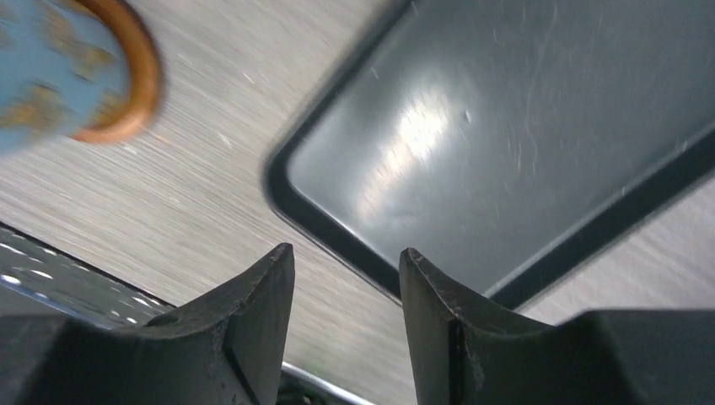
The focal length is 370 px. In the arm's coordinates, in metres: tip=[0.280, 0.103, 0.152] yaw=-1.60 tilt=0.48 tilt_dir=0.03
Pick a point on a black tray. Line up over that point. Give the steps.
Black tray: at (502, 131)
Spot straight below the gripper: (353, 161)
Gap right in the picture: about 0.108 m
Gap up in the picture: about 0.025 m
Picture right, in the arm's axes = (cos(yaw), sin(yaw)) = (cos(-1.60), sin(-1.60)) = (-0.029, -1.000)
Picture up, in the arm's axes = (-sin(yaw), cos(yaw)) = (1.000, -0.029)
Move = gap right * picture right + gap up * picture up = 0.108 * (-0.029, -1.000) + 0.025 * (1.000, -0.029) = (0.022, -0.109) m
New position = tip + move = (0.280, 0.103) + (0.022, -0.109) = (0.302, -0.006) m
Distance to move = sqrt(0.022^2 + (-0.109)^2) = 0.111 m
Lined up already (within 0.02 m)? 0.111 >= 0.02, so no
